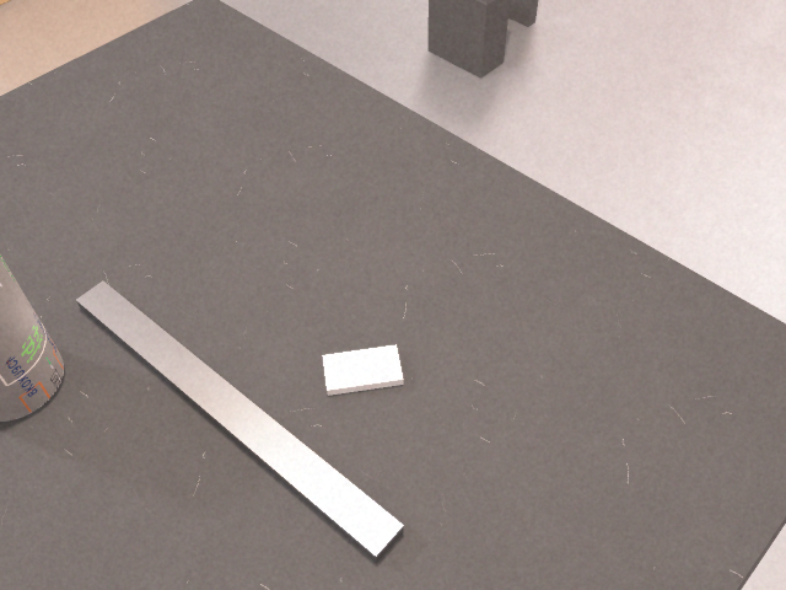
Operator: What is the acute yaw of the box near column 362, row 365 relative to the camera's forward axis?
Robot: 82°
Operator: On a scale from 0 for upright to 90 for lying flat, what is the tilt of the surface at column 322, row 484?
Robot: 90°
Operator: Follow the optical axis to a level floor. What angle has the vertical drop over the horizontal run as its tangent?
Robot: 51°
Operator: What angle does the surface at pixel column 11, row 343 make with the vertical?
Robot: 0°
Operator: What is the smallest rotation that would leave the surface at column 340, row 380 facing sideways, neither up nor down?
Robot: 89°
